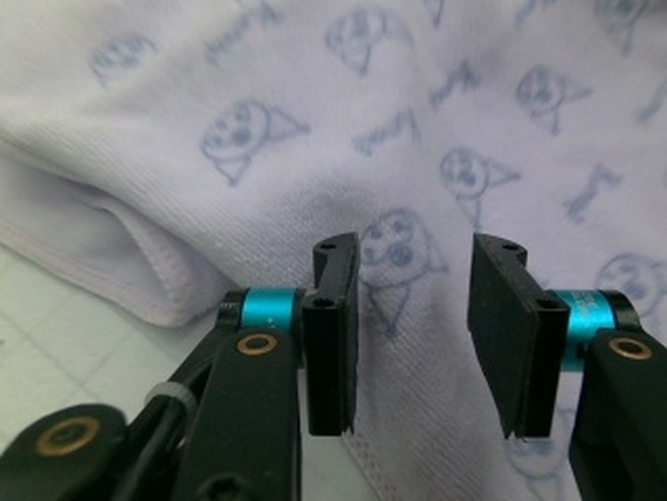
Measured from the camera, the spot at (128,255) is 5.5 inches away.
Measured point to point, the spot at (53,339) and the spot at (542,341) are 5.1 inches apart.
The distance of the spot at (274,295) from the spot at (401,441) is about 1.6 inches.
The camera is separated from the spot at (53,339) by 5.3 inches.
